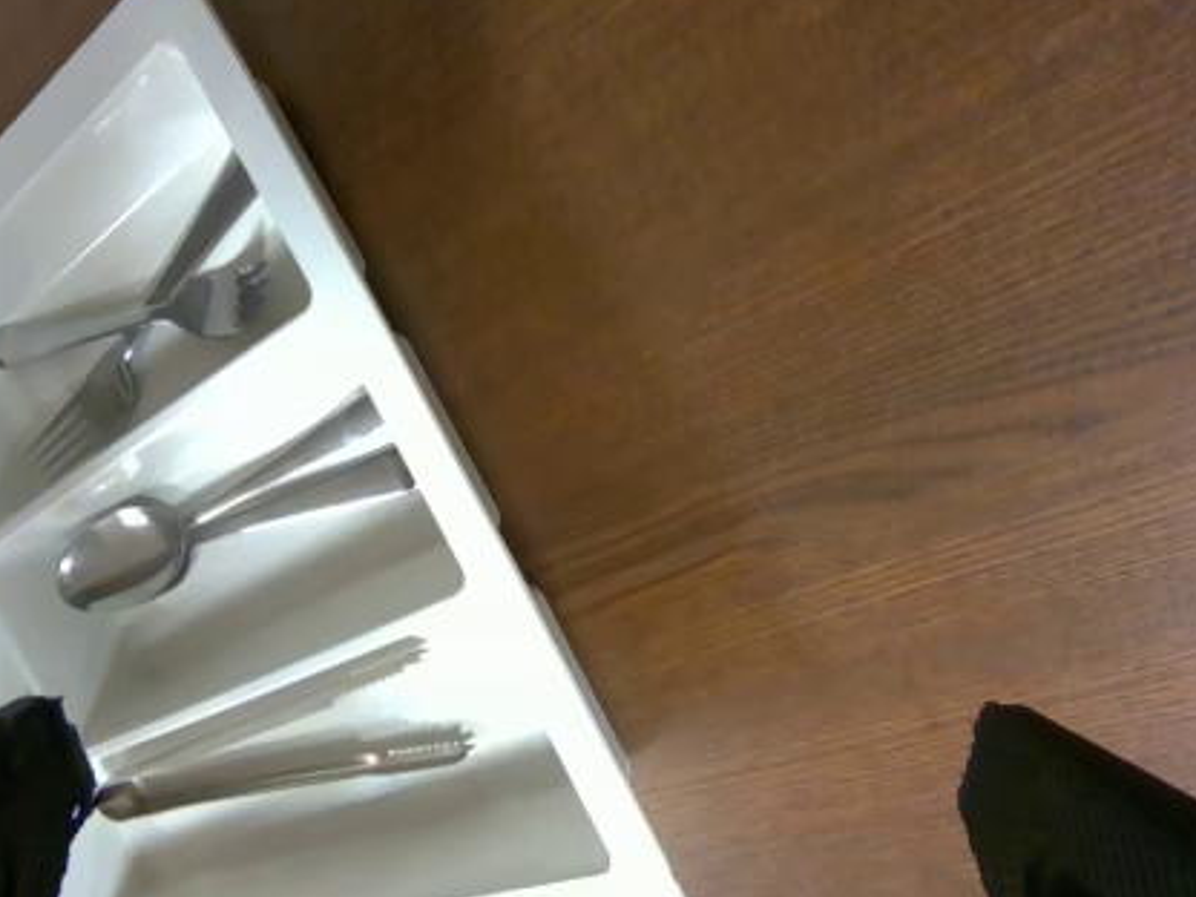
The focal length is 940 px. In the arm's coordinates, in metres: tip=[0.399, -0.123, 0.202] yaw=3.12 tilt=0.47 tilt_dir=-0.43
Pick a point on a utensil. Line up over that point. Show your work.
Utensil: pixel (125, 564)
Going straight down, the gripper lands at: (815, 366)
Offset right in the picture ≈ -0.273 m
Offset up in the picture ≈ -0.106 m
Picture right, in the arm's axes = (cos(yaw), sin(yaw)) = (cos(3.12), sin(3.12)) = (-1.000, 0.022)
Picture up, in the arm's axes = (-sin(yaw), cos(yaw)) = (-0.022, -1.000)
Move = offset right × picture right + offset up × picture up = -0.273 × (-1.000, 0.022) + (-0.106) × (-0.022, -1.000) = (0.275, 0.100) m
Goal = tip + move = (0.399, -0.123) + (0.275, 0.100) = (0.674, -0.023) m
Length of the move = √(0.275² + 0.100²) = 0.293 m
Already lined up (within 0.02 m)? 0.293 ≥ 0.02, so no
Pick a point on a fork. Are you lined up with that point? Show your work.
Fork: pixel (93, 418)
Going straight down, the gripper lands at: (815, 366)
Offset right in the picture ≈ -0.301 m
Offset up in the picture ≈ -0.048 m
Picture right, in the arm's axes = (cos(yaw), sin(yaw)) = (cos(3.12), sin(3.12)) = (-1.000, 0.022)
Picture up, in the arm's axes = (-sin(yaw), cos(yaw)) = (-0.022, -1.000)
Move = offset right × picture right + offset up × picture up = -0.301 × (-1.000, 0.022) + (-0.048) × (-0.022, -1.000) = (0.302, 0.041) m
Goal = tip + move = (0.399, -0.123) + (0.302, 0.041) = (0.701, -0.082) m
Length of the move = √(0.302² + 0.041²) = 0.305 m
Lined up (within 0.02 m)? 0.305 ≥ 0.02, so no
